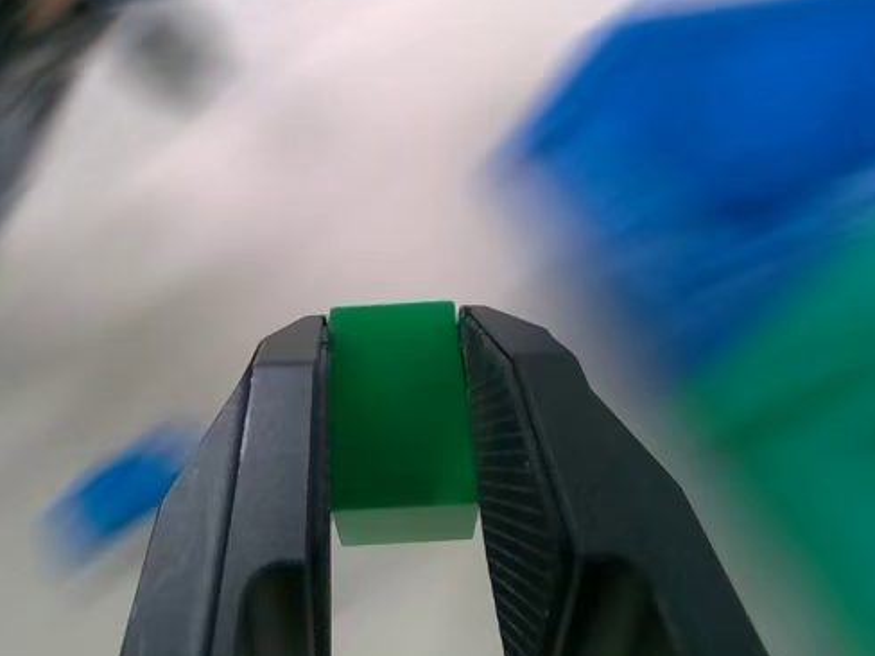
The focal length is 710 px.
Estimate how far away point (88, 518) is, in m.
0.17
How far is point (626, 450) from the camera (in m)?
0.07
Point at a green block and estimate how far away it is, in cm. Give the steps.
Pixel: (398, 418)
Edges: (393, 303), (406, 541)
Span in pixels = sqrt((406 - 393)^2 + (541 - 303)^2) = 238 px
Real span ≈ 3.3 cm
Depth = focal length * real span / span in pixels = 710 * 3.3 / 238 = 9.8 cm
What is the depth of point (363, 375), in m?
0.09
